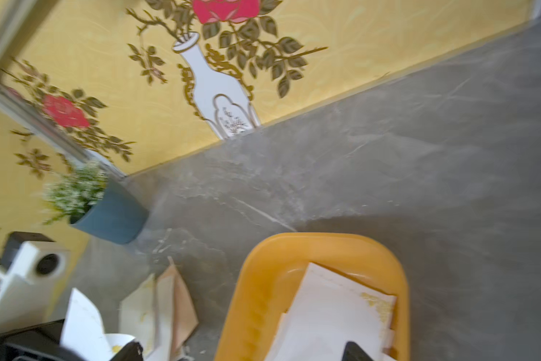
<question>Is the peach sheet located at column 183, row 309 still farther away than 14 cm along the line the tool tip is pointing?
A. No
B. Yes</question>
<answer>B</answer>
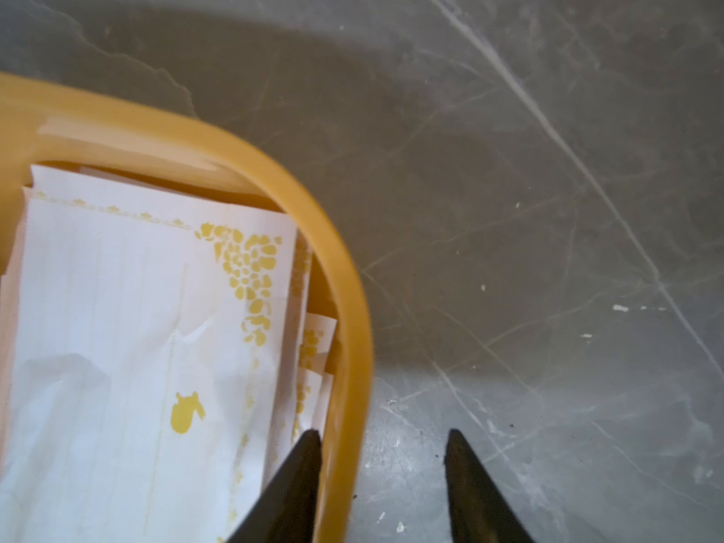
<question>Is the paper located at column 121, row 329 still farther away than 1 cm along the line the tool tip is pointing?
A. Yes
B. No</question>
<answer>A</answer>
